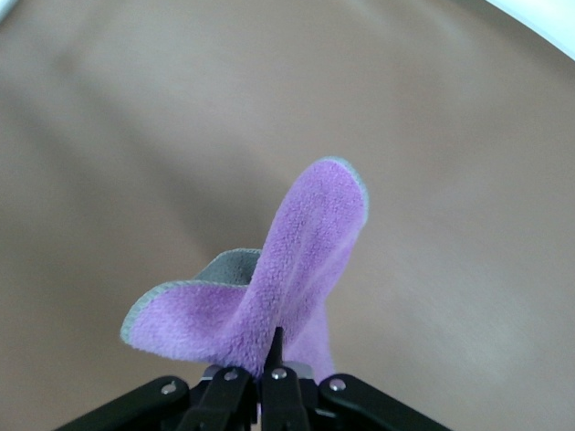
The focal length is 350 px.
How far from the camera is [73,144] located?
0.50 metres

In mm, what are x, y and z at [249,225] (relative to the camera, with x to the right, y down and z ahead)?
(-49, 12, 456)

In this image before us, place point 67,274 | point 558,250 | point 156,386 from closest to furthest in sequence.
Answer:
point 156,386 → point 558,250 → point 67,274

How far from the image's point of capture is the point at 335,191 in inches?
6.80

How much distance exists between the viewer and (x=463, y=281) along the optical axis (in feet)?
1.37

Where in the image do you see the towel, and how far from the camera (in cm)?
(308, 260), 16.4 cm

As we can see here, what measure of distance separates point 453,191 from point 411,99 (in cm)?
12.6

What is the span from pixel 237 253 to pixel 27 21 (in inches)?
22.66

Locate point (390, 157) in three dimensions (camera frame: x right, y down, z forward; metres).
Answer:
(0.129, -0.073, 0.443)

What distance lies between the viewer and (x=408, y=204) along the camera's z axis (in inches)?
17.13

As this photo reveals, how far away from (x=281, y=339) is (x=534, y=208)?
40.4 cm

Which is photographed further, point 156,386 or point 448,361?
point 448,361

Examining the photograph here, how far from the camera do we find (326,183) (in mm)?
174

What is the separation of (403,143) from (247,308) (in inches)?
14.32

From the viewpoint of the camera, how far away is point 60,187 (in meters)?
0.49

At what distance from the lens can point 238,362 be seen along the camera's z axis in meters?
0.13

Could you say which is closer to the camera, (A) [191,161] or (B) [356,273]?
(B) [356,273]

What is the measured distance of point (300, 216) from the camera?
164 mm
